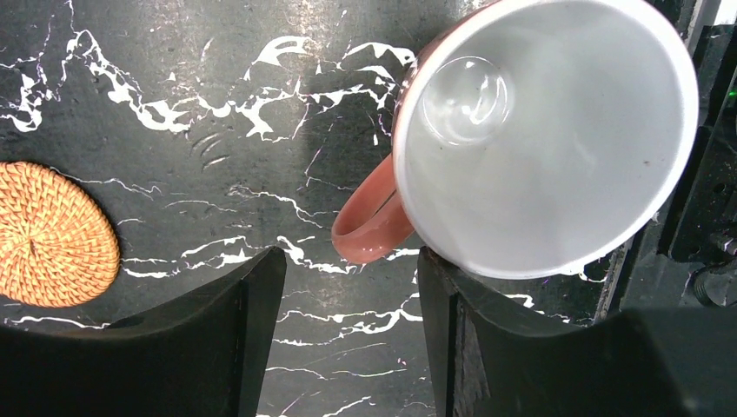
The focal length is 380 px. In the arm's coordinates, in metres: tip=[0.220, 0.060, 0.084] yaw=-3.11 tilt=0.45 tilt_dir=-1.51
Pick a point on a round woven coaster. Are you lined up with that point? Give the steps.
Round woven coaster: at (60, 254)
Spot straight below the gripper: (349, 254)
Error right in the image ~ -0.182 m
Error up in the image ~ -0.039 m
Image right, in the arm's axes = (cos(yaw), sin(yaw)) = (cos(-3.11), sin(-3.11)) = (-1.000, -0.032)
Image up, in the arm's axes = (-sin(yaw), cos(yaw)) = (0.032, -1.000)
Move = error right * image right + error up * image up = -0.182 * (-1.000, -0.032) + (-0.039) * (0.032, -1.000) = (0.181, 0.045) m
Target = tip + move = (0.220, 0.060) + (0.181, 0.045) = (0.401, 0.105) m
Length of the move = sqrt(0.181**2 + 0.045**2) = 0.187 m
Lined up (within 0.02 m)? 0.187 >= 0.02, so no
